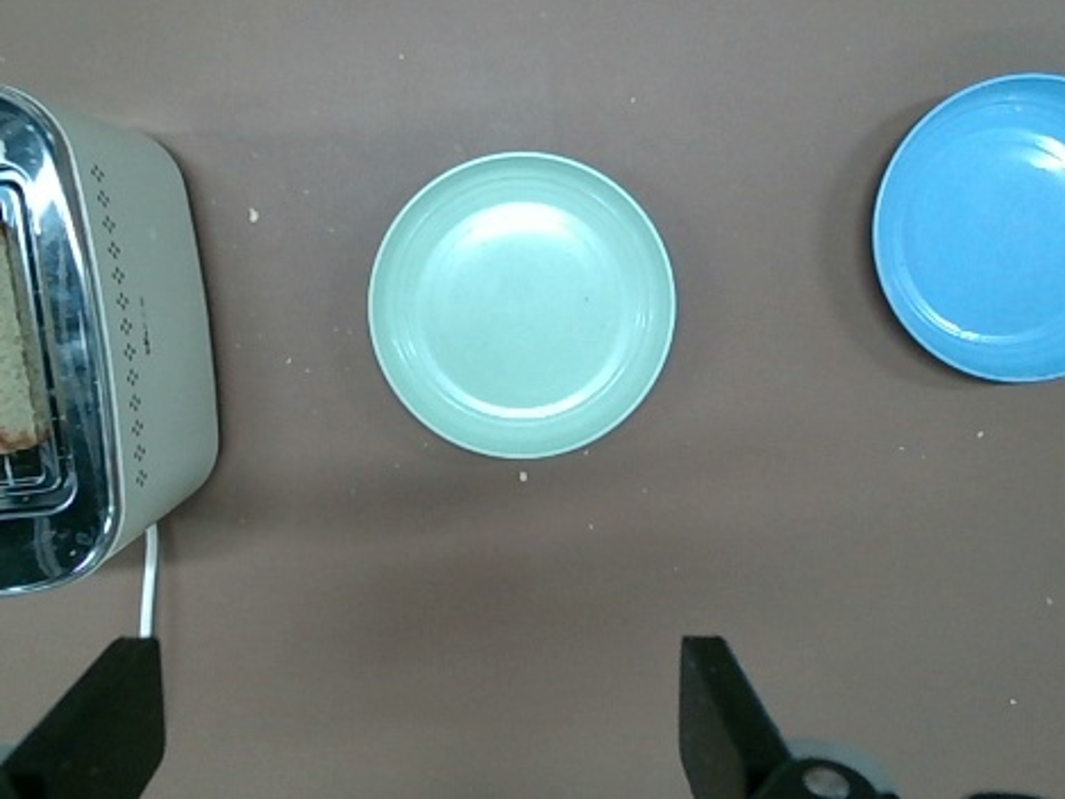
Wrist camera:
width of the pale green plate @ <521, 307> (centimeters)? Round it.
Approx. 20 centimeters

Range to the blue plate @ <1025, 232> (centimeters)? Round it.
Approx. 57 centimeters

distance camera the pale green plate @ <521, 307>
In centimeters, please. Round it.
Approx. 59 centimeters

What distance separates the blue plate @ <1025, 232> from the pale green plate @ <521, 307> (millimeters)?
Approx. 334 millimeters

